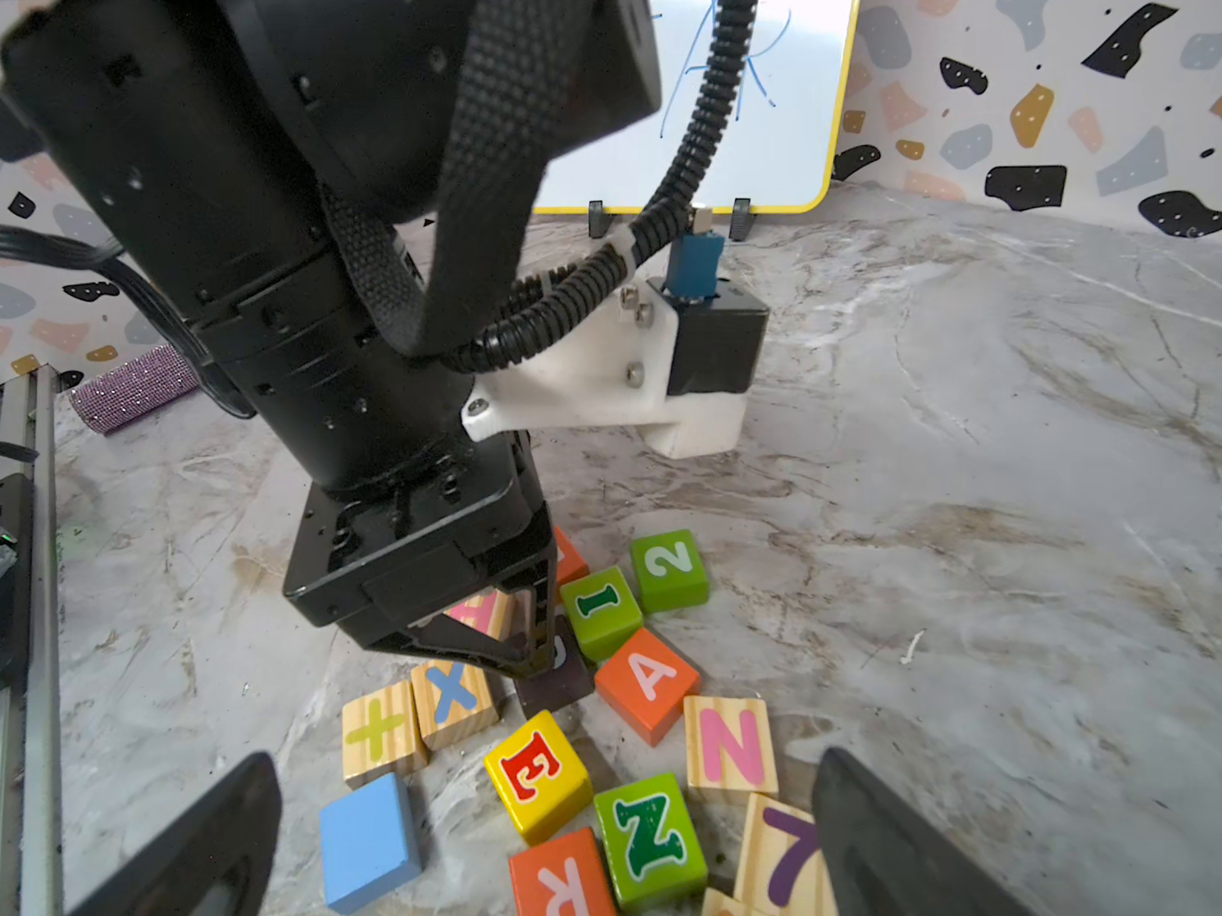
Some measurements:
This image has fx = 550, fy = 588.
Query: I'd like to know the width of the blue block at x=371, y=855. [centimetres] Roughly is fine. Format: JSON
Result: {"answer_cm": 3}
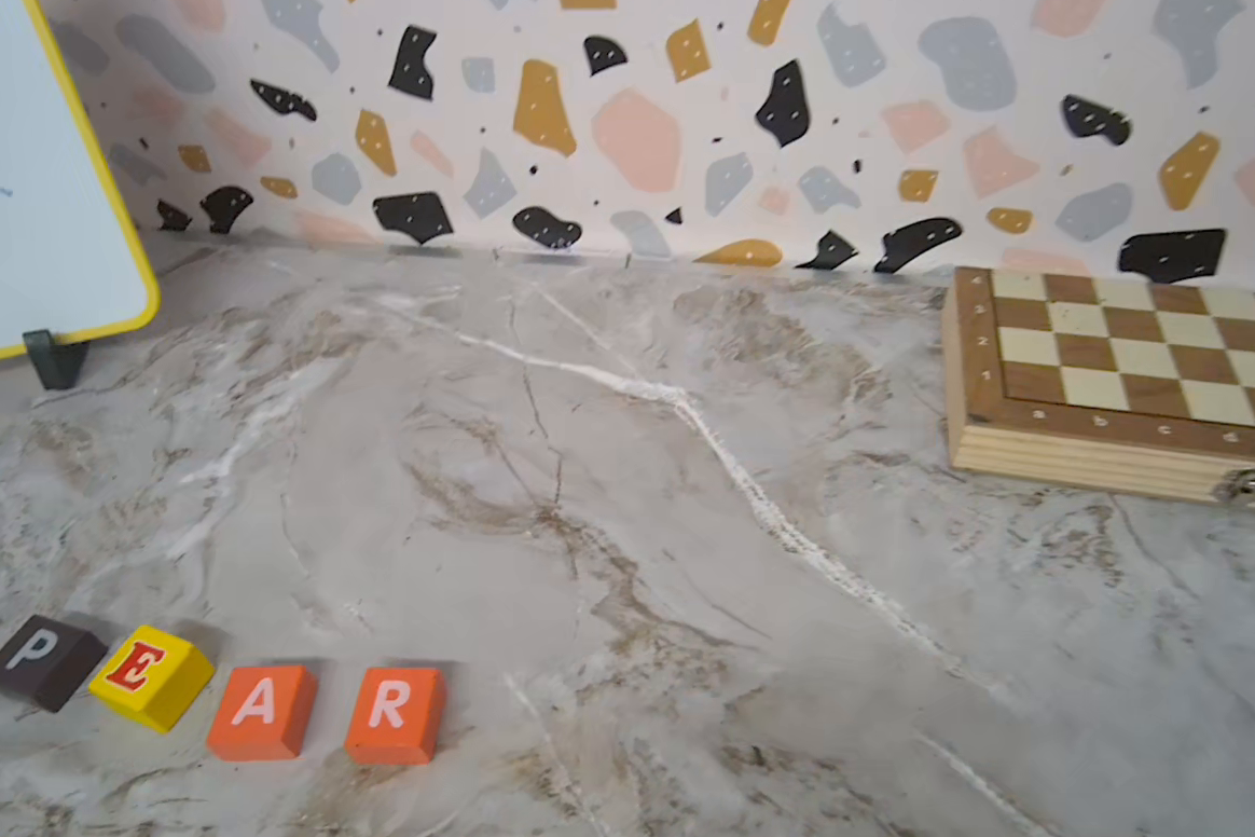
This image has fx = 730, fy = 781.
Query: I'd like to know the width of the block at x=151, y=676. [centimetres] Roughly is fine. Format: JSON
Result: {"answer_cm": 3}
